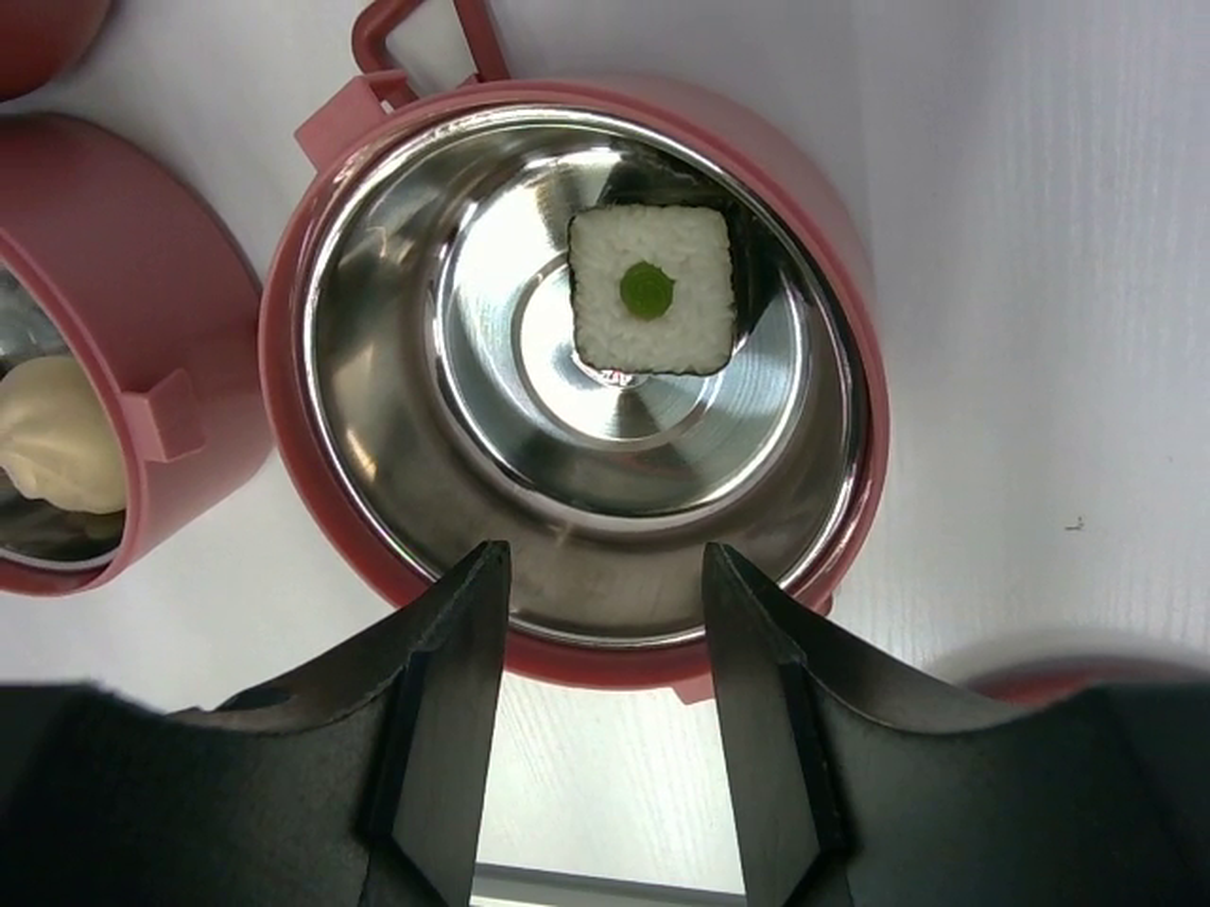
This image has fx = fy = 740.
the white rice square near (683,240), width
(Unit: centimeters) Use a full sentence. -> The span of the white rice square near (683,240) from edge to edge is 4.0 centimeters.
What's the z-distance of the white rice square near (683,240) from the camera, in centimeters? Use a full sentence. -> In this image, the depth of the white rice square near (683,240) is roughly 17.2 centimeters.
